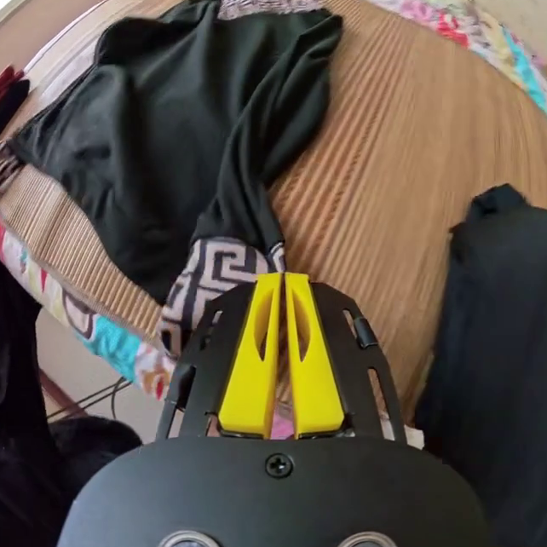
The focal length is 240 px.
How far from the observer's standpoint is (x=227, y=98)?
0.805 feet

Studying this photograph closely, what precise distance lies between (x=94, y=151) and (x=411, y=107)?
42.9 centimetres

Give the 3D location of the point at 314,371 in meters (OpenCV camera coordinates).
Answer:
(0.013, 0.031, 0.071)

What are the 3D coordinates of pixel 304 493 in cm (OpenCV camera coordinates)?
(0.6, 4.6, 3.7)

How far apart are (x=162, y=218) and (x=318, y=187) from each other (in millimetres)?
164

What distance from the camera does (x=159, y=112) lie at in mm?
240

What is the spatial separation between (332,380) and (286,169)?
0.230m

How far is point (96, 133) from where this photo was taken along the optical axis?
232mm

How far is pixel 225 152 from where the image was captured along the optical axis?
225mm

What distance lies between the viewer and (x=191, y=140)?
23.5 cm

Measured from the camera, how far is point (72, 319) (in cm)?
22.5

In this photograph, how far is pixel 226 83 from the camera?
0.812ft

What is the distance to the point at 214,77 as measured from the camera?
0.244 m

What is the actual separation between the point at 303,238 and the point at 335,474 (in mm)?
209

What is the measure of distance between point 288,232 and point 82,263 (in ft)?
0.774

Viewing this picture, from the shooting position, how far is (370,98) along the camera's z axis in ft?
0.860

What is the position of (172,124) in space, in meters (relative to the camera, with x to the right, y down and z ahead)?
(-0.119, -0.175, 0.238)

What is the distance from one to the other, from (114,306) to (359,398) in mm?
246
